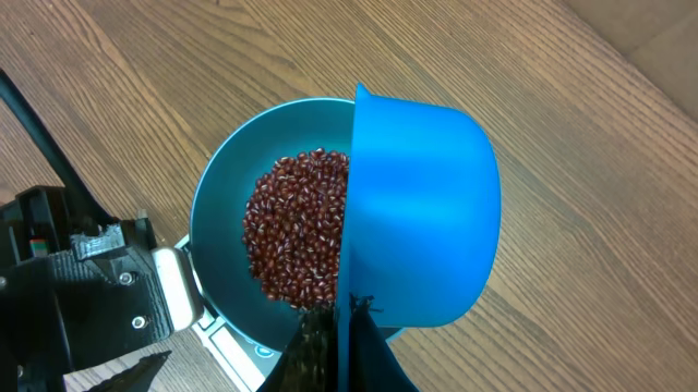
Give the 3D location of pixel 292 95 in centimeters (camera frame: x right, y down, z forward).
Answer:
(-5.2, -9.8, 34.8)

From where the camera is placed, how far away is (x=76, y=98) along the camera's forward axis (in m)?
0.348

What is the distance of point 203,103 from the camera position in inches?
13.64

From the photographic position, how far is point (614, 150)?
33.8cm

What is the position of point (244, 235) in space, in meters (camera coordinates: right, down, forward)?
(-0.079, 0.032, 0.275)

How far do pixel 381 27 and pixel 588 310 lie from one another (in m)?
0.333

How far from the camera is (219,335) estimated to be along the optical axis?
29.8cm

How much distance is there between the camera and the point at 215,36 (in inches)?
14.10

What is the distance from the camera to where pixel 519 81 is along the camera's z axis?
0.350 m

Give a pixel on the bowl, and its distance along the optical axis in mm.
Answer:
(224, 219), 258 mm

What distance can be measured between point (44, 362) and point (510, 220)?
1.104 feet

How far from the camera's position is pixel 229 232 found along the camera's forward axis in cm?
26.4

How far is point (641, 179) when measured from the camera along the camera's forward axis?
33.4cm

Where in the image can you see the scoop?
(420, 207)

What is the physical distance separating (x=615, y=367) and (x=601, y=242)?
0.109 metres

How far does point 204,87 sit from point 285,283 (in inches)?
8.42

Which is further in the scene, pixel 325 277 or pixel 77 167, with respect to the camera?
pixel 77 167

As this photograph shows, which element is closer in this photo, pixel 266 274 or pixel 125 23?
pixel 266 274

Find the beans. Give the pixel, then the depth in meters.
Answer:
(296, 240), 0.269 meters

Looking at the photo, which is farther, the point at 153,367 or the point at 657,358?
the point at 657,358
